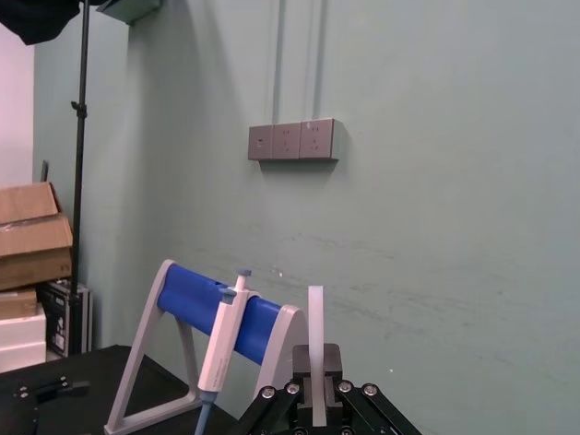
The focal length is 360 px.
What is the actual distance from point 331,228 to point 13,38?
2436 millimetres

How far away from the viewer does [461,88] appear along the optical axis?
0.649 meters

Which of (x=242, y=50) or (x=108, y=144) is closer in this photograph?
(x=242, y=50)

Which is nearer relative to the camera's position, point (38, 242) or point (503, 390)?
point (503, 390)

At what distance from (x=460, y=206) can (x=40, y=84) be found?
250.3cm

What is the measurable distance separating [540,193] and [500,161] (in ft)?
0.266

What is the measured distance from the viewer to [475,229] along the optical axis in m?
0.630

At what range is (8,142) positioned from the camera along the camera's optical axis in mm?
2183

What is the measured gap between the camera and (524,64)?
0.587 metres

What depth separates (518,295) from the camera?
585mm

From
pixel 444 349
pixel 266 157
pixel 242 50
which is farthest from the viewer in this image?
pixel 242 50

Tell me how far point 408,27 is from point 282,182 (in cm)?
43.2

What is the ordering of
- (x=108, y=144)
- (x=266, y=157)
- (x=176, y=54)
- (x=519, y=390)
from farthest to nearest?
1. (x=108, y=144)
2. (x=176, y=54)
3. (x=266, y=157)
4. (x=519, y=390)

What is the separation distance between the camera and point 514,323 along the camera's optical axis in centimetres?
58.7

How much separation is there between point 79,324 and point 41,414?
1.123 meters

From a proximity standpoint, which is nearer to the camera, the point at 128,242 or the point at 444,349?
the point at 444,349

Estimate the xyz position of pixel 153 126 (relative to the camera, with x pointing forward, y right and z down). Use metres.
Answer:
(1.329, -0.497, -0.331)

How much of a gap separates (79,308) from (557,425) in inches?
65.73

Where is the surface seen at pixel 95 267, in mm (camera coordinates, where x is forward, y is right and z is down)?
(1647, -885, 229)

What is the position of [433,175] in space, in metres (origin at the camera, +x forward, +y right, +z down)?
(0.677, 0.269, -0.079)

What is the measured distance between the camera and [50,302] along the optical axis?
5.327 ft

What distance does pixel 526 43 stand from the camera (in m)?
0.585

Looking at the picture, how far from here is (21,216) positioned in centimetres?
157.6
